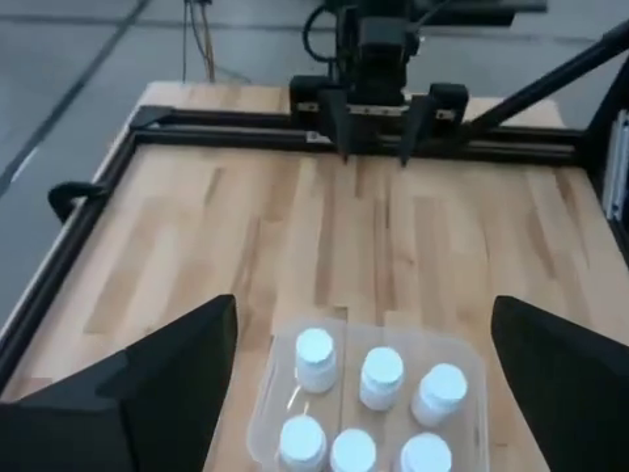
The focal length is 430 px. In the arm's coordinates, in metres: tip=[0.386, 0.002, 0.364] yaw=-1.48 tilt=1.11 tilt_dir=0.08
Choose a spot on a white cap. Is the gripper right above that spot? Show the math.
White cap: pixel (353, 450)
Where the gripper would land: below the picture
Gap right in the picture ≈ 0.018 m
Gap up in the picture ≈ 0.065 m
Picture right, in the arm's axes = (cos(yaw), sin(yaw)) = (cos(-1.48), sin(-1.48)) = (0.091, -0.996)
Picture up, in the arm's axes = (-sin(yaw), cos(yaw)) = (0.996, 0.091)
Move = gap right × picture right + gap up × picture up = 0.018 × (0.091, -0.996) + 0.065 × (0.996, 0.091) = (0.066, -0.012) m
New position = tip + move = (0.386, 0.002) + (0.066, -0.012) = (0.452, -0.010) m
Length of the move = √(0.066² + (-0.012)²) = 0.067 m
Lined up (within 0.02 m)? 0.067 ≥ 0.02, so no
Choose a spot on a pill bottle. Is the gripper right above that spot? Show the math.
Pill bottle: pixel (315, 341)
Where the gripper would land: below the picture
Gap right in the picture ≈ -0.020 m
Gap up in the picture ≈ 0.168 m
Picture right, in the arm's axes = (cos(yaw), sin(yaw)) = (cos(-1.48), sin(-1.48)) = (0.091, -0.996)
Picture up, in the arm's axes = (-sin(yaw), cos(yaw)) = (0.996, 0.091)
Move = gap right × picture right + gap up × picture up = -0.020 × (0.091, -0.996) + 0.168 × (0.996, 0.091) = (0.166, 0.035) m
New position = tip + move = (0.386, 0.002) + (0.166, 0.035) = (0.552, 0.037) m
Length of the move = √(0.166² + 0.035²) = 0.170 m
Lined up (within 0.02 m)? 0.170 ≥ 0.02, so no
